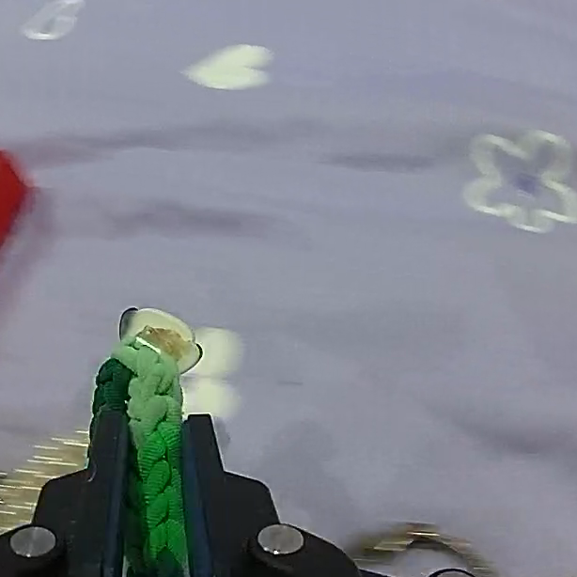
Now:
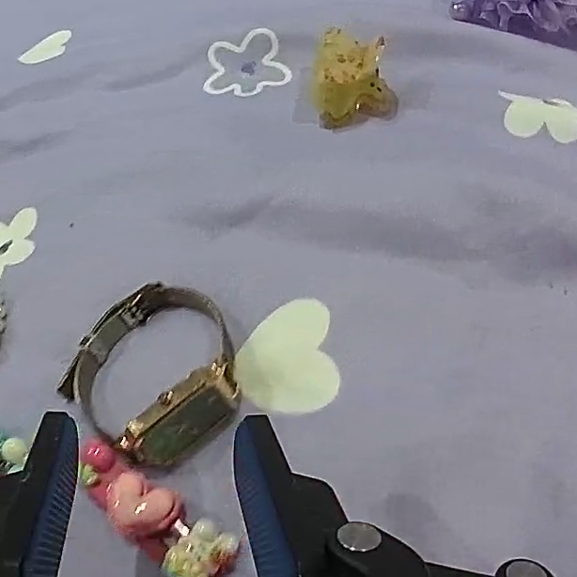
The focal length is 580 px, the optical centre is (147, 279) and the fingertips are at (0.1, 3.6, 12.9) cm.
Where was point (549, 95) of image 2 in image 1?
out of view
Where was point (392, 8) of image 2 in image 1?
out of view
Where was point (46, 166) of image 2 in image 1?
[244, 266]
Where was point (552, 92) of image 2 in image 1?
out of view
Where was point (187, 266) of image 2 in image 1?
[460, 498]
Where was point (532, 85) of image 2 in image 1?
out of view
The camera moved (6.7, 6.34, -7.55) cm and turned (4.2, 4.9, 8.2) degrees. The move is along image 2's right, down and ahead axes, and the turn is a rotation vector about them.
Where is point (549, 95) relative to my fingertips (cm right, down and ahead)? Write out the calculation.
In image 1: out of view, so can't triangulate
Estimated depth: about 17.6 cm
Right of the camera: about 15.6 cm
Down from the camera: about -7.1 cm
From the fingertips = (right, down, depth) - fingertips = (15.6, -7.1, 17.6) - (0.1, 3.6, 12.9) = (15.5, -10.7, 4.7) cm
Between the fingers? no
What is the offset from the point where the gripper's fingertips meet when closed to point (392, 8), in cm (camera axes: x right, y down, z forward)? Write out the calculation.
In image 1: out of view, so can't triangulate
Estimated depth: about 25.6 cm
Right of the camera: about 12.6 cm
Down from the camera: about -14.0 cm
From the fingertips = (right, down, depth) - fingertips = (12.6, -14.0, 25.6) - (0.1, 3.6, 12.9) = (12.5, -17.6, 12.7) cm
Between the fingers? no
